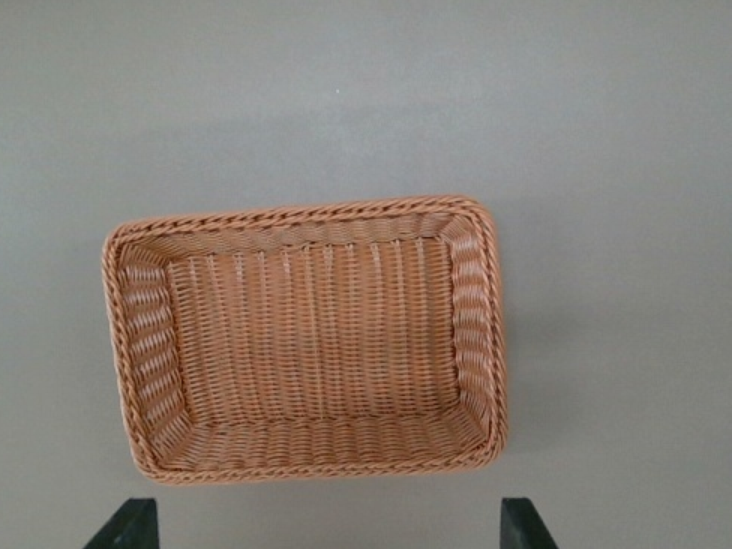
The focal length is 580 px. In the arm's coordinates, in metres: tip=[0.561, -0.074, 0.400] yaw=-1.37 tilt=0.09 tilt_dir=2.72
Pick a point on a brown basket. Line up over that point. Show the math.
Brown basket: at (303, 338)
Spot straight below the gripper: (379, 289)
Gap right in the image: about -0.074 m
Gap up in the image: about -0.046 m
Image right, in the arm's axes = (cos(yaw), sin(yaw)) = (cos(-1.37), sin(-1.37)) = (0.199, -0.980)
Image up, in the arm's axes = (-sin(yaw), cos(yaw)) = (0.980, 0.199)
Move = gap right * image right + gap up * image up = -0.074 * (0.199, -0.980) + (-0.046) * (0.980, 0.199) = (-0.060, 0.063) m
Target = tip + move = (0.561, -0.074) + (-0.060, 0.063) = (0.501, -0.011) m
Length of the move = sqrt((-0.060)^2 + 0.063^2) = 0.087 m
Lined up already (within 0.02 m)? 0.087 >= 0.02, so no
